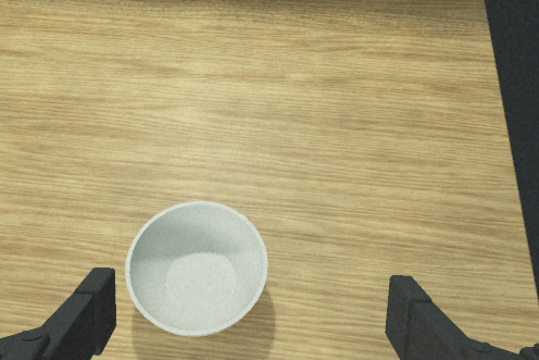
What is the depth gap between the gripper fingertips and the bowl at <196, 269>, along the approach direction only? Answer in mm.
215 millimetres along the approach axis.

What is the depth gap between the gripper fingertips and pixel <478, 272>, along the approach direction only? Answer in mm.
215 millimetres along the approach axis.

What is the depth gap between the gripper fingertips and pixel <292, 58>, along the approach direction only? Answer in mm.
367 millimetres along the approach axis.

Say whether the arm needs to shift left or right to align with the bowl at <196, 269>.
From what I can see, left.

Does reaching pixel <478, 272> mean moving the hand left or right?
From what I can see, right.

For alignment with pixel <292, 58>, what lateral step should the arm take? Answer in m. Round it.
For pixel <292, 58>: 0.05 metres right.

